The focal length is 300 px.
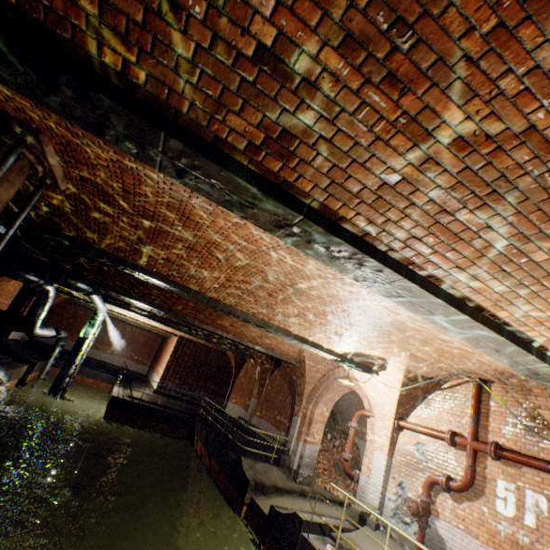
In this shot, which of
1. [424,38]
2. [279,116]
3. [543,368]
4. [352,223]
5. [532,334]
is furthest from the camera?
[543,368]

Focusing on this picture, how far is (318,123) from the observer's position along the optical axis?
2.08 m

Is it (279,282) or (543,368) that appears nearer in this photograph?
(543,368)

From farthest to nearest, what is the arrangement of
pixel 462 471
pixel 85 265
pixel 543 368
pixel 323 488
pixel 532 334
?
1. pixel 323 488
2. pixel 85 265
3. pixel 462 471
4. pixel 543 368
5. pixel 532 334

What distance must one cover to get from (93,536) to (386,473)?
13337 millimetres

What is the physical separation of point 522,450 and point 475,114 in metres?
7.55

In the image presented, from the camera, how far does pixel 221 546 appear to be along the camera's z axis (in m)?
10.1

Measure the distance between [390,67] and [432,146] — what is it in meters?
0.60

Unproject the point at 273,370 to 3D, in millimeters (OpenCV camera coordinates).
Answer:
(-80, 5555, 17380)

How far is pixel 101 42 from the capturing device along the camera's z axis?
1.94 meters

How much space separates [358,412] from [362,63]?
10.7m

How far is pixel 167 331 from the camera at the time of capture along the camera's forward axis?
20616 millimetres

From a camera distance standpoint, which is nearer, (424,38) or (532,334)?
(424,38)

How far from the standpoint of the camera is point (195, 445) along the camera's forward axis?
1654cm

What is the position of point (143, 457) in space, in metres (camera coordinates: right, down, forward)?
(-7.36, 10.20, 16.57)

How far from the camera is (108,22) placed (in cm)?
184

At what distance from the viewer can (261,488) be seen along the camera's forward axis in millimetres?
10319

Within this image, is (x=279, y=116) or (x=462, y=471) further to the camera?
(x=462, y=471)

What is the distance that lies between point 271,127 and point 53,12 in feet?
4.78

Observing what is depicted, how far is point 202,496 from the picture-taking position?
42.8 feet

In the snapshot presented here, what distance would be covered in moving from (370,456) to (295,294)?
658cm

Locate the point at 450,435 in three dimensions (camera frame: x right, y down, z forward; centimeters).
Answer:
(432, 398, 734)

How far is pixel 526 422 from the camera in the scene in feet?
21.0
